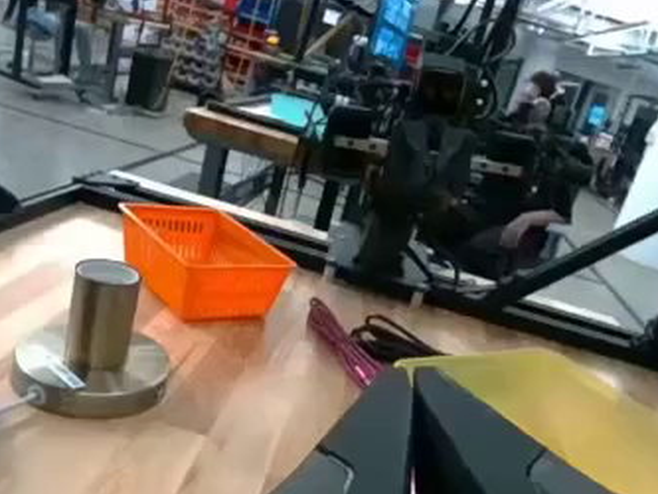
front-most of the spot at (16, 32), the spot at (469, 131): The spot at (469, 131).
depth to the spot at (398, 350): 0.586m.
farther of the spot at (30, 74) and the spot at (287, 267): The spot at (30, 74).
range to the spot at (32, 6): 5.323m.
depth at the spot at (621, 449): 0.469m.
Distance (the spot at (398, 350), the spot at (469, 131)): 0.206m.
